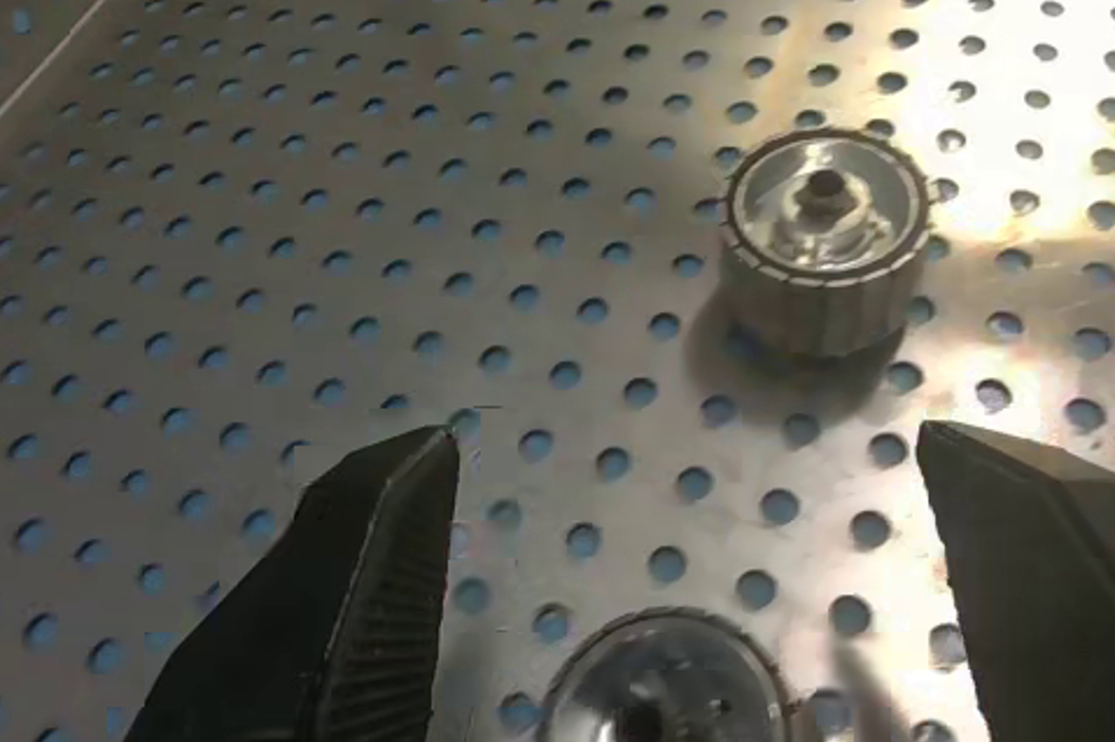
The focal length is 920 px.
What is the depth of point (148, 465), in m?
0.180
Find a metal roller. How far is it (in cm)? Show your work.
Position in the image: (829, 206)
Edge pixels: (825, 129), (825, 355)
Size in pixels = 355 - 129 = 226 px
Real size: about 4.0 cm
Depth = focal length * real size / size in pixels = 920 * 4.0 / 226 = 16.3 cm
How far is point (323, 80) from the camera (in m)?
0.235
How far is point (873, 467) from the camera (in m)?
0.155
